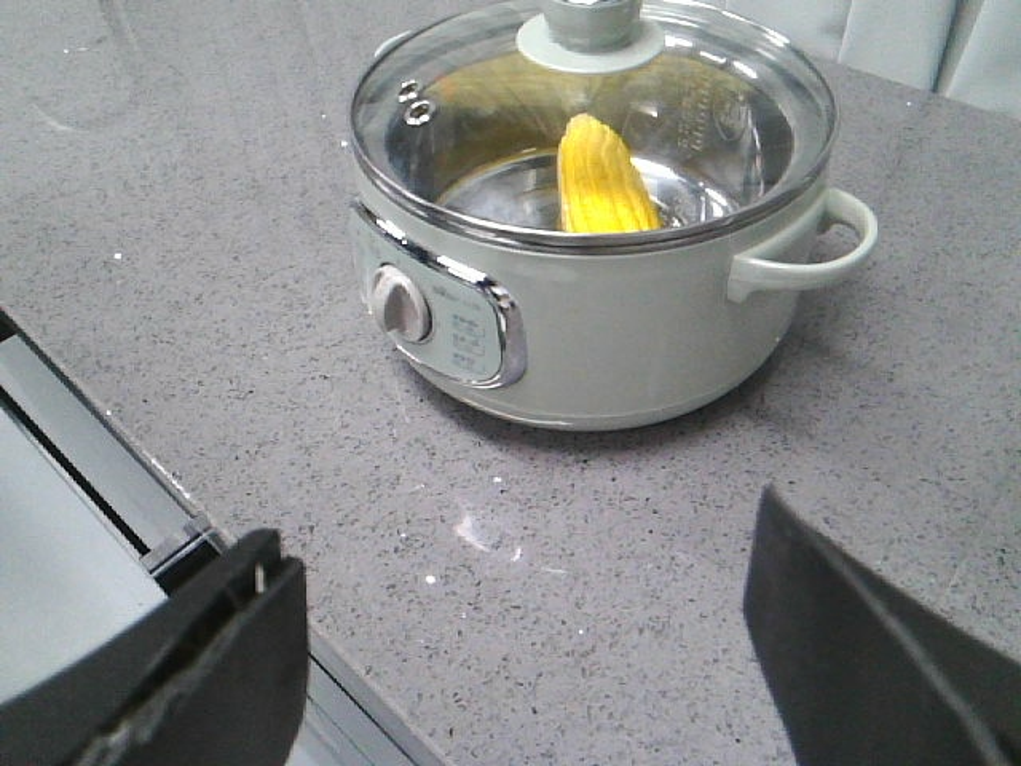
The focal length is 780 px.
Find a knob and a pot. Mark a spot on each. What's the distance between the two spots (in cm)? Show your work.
Knob: pixel (399, 307), depth ≈ 37.3 cm
Pot: pixel (547, 326), depth ≈ 34.4 cm
Offset across the image ≈ 7.0 cm
Depth offset = 37.3 − 34.4 = 2.9 cm
Straight-line distance = √(offset across the image² + depth offset²) = √(7.0² + 2.9²) = 7.6 cm
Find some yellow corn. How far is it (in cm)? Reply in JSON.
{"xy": [603, 198], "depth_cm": 41.1}
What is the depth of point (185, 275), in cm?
52.8
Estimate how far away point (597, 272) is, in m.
0.323
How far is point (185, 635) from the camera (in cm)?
8.4
